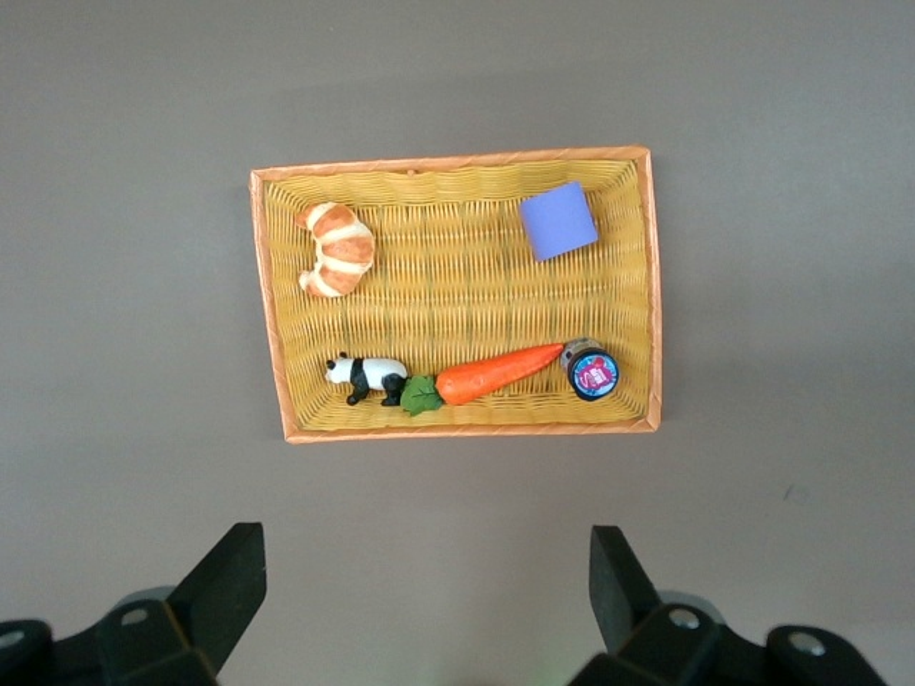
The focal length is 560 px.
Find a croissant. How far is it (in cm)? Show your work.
Location: (345, 242)
Endpoints: (332, 202), (339, 296)
Span in pixels = sqrt((339 - 332)^2 + (296 - 202)^2) = 94 px
Real span: about 9.8 cm
Distance from the camera = focal length * real span / span in pixels = 560 * 9.8 / 94 = 58.4 cm
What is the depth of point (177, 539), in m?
0.684
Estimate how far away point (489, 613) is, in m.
0.678
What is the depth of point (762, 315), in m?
0.605
